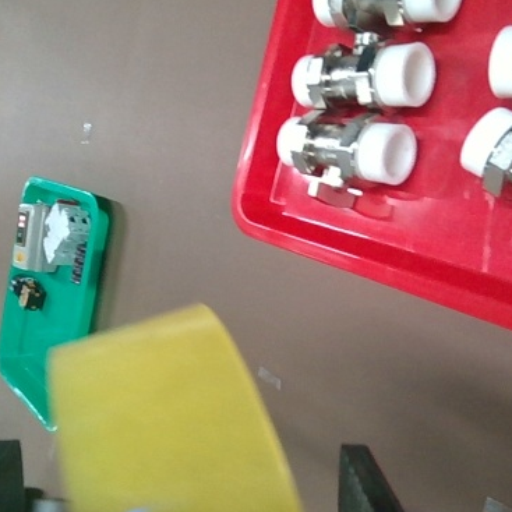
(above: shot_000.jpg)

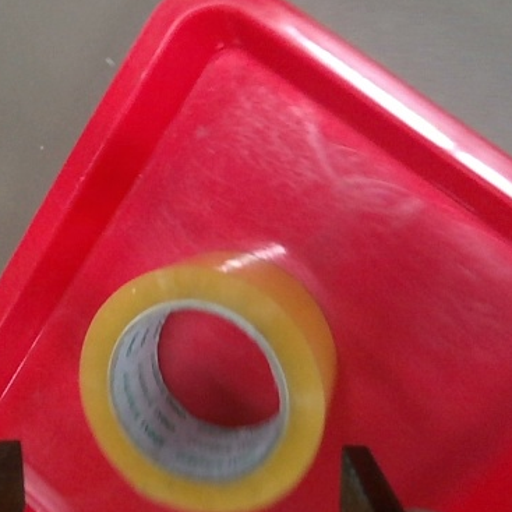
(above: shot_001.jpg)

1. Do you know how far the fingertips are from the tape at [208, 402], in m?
It measures 0.123 m.
